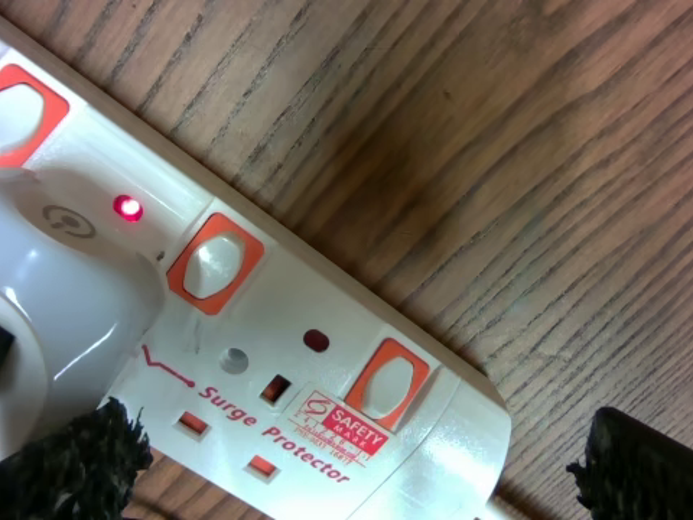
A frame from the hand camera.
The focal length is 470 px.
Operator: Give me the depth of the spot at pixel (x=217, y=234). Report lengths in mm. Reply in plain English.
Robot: It's about 116 mm away.
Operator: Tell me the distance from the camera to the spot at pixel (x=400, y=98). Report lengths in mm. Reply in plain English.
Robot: About 126 mm.
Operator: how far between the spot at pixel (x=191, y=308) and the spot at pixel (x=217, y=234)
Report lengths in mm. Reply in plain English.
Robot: Roughly 19 mm.
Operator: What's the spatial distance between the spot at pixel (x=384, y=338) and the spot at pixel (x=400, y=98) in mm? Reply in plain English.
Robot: Approximately 64 mm.
